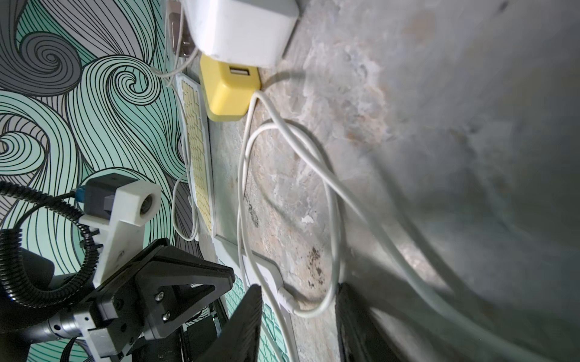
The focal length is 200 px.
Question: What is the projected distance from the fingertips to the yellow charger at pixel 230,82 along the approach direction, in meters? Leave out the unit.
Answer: 0.068

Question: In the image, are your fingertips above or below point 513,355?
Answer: above

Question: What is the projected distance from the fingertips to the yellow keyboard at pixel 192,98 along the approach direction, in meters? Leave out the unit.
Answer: 0.235

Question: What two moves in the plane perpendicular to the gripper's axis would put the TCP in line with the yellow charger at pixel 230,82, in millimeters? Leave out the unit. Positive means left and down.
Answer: (39, -82)

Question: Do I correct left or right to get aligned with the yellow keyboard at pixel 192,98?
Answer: left

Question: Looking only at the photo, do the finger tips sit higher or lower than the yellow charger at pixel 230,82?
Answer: lower

